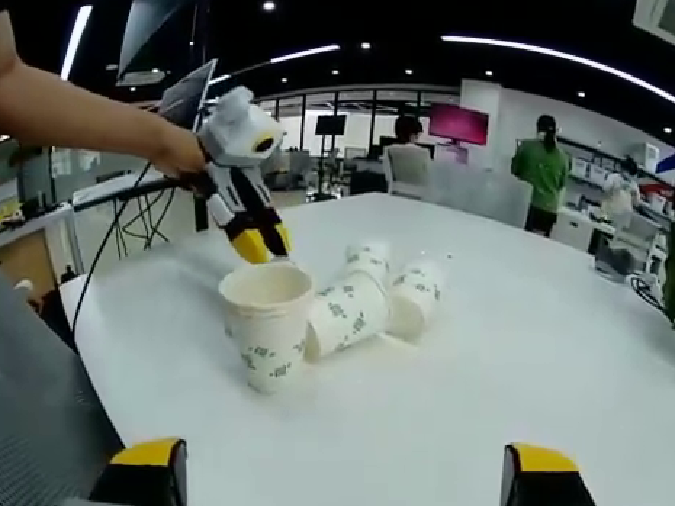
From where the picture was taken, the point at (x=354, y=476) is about 168mm away.
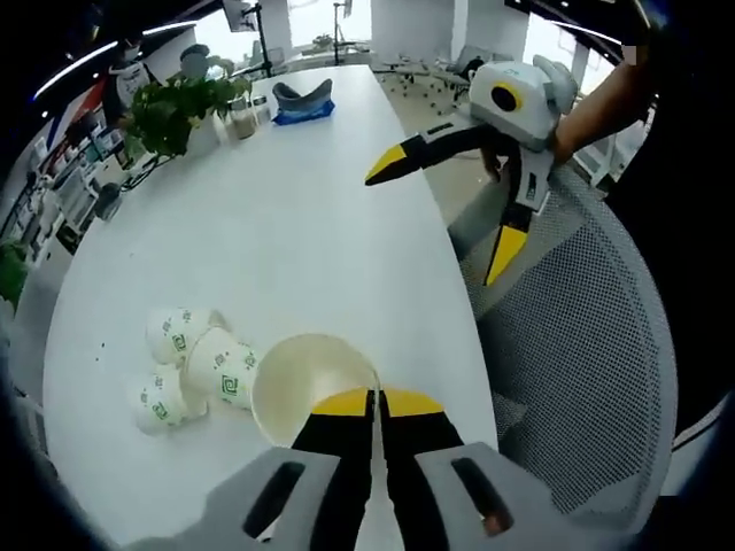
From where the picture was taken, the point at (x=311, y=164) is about 423mm away.
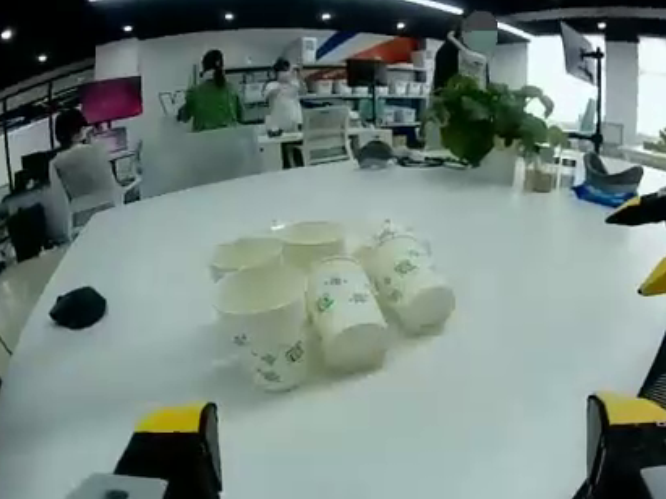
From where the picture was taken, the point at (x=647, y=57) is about 2916mm away.
